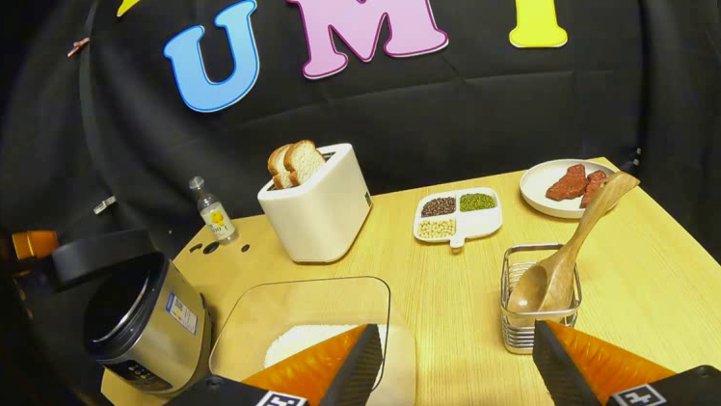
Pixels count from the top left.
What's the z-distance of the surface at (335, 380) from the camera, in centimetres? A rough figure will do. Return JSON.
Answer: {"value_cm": 9}
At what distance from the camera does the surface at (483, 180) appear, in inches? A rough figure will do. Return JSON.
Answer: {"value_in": 25}
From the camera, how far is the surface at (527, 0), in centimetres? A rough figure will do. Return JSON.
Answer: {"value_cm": 52}
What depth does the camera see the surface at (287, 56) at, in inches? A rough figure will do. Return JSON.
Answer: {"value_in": 26}
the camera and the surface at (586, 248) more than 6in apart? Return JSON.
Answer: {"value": true}
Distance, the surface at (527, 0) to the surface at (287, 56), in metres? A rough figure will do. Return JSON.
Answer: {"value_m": 0.61}
